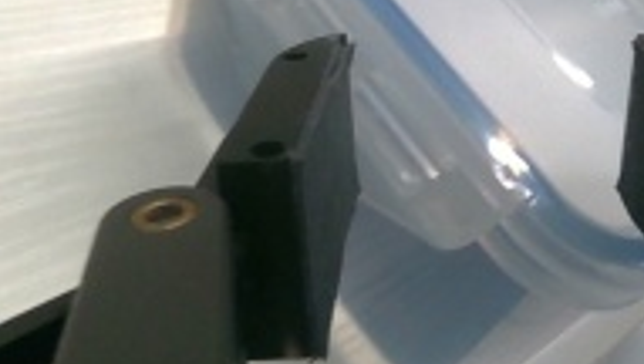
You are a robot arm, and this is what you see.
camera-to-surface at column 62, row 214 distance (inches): 14.8
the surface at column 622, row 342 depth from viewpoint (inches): 17.0
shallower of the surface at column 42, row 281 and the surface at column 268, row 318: surface at column 268, row 318
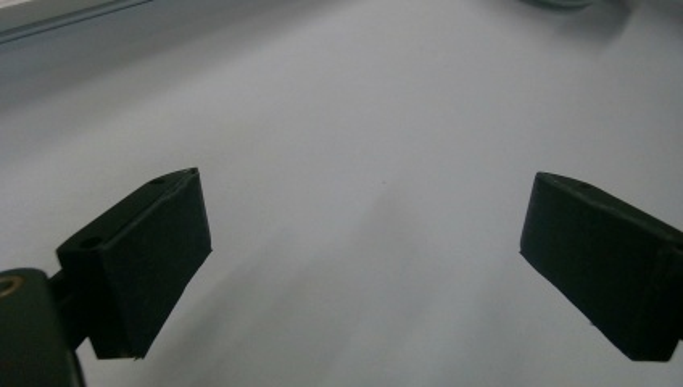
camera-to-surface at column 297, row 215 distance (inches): 5.6
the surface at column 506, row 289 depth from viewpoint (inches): 5.6
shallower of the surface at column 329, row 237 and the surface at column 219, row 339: surface at column 219, row 339
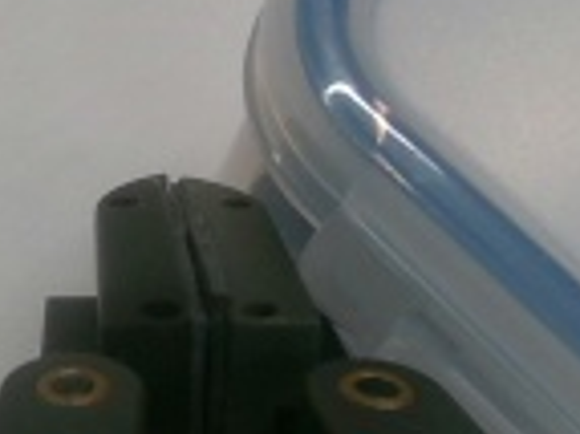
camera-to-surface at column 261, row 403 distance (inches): 3.3
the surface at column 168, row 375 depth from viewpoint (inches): 3.3
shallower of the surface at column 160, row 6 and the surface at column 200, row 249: surface at column 200, row 249
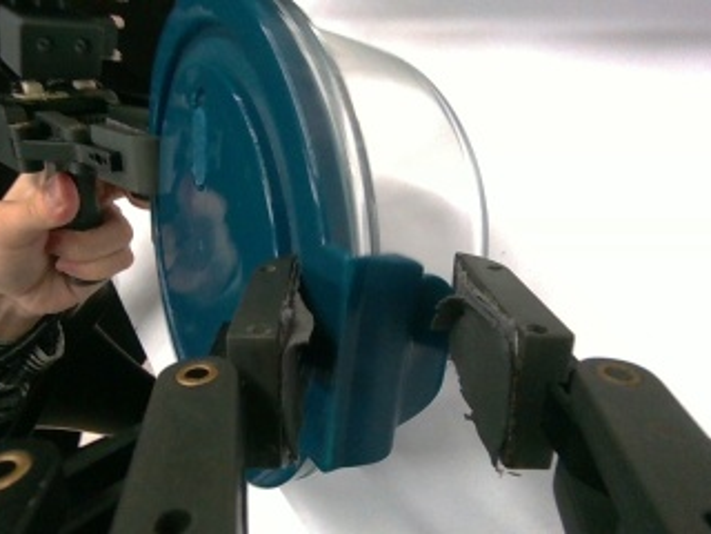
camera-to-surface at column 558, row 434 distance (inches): 2.7
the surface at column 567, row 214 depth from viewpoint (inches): 6.8
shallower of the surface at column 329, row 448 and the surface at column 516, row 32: surface at column 329, row 448
